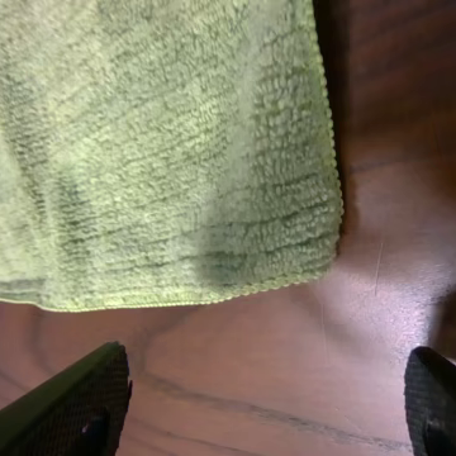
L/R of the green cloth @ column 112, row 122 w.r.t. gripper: Left.
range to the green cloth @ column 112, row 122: 0.13 meters.
